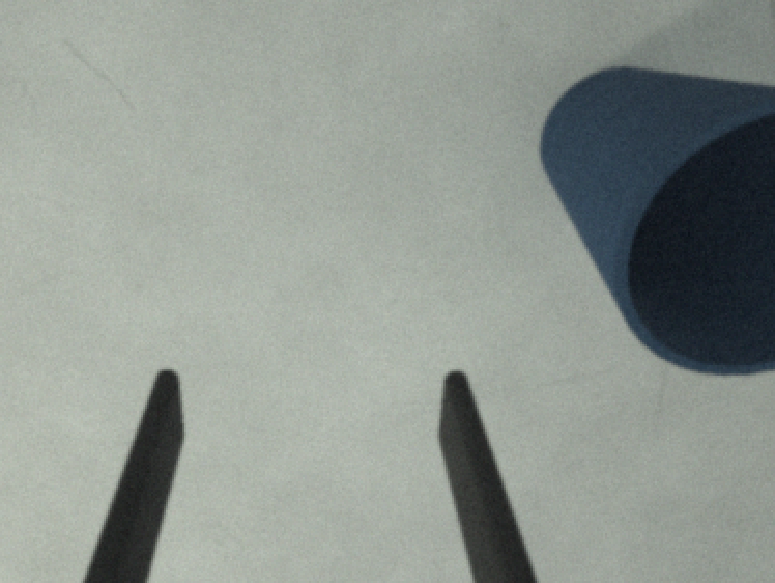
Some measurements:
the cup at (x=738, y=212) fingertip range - 0.149 m
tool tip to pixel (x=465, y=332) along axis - 0.118 m
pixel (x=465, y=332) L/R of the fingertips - right
